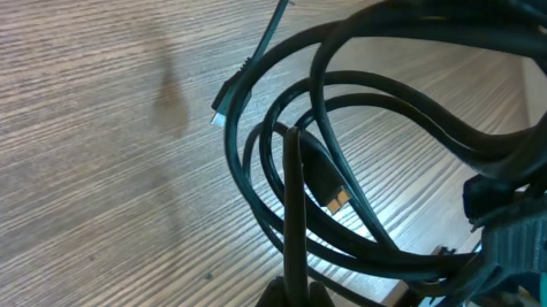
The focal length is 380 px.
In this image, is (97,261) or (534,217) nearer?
(534,217)

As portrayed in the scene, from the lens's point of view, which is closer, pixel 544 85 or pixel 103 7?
pixel 103 7

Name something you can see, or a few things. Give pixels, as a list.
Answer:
- cables (293, 213)

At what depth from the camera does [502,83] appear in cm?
62.3

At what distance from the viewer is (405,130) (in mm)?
447

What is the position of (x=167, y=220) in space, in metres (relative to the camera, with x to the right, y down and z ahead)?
(-0.075, 0.048, 0.270)

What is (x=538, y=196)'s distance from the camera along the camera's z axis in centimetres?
10.2

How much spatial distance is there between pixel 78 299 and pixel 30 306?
2.5 centimetres

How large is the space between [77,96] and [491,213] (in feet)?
0.760

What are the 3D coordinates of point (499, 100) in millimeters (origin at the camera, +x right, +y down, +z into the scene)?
(389, -91, 617)

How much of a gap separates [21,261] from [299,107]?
0.233 meters

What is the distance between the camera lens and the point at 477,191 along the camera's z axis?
11.5cm

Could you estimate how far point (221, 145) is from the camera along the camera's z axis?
29.6 cm

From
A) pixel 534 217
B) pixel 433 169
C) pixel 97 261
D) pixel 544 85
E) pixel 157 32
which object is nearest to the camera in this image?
pixel 534 217

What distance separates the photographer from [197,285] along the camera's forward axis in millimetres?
283

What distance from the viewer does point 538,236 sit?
0.318ft

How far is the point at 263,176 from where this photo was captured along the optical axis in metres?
0.320

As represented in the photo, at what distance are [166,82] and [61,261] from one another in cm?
13.3
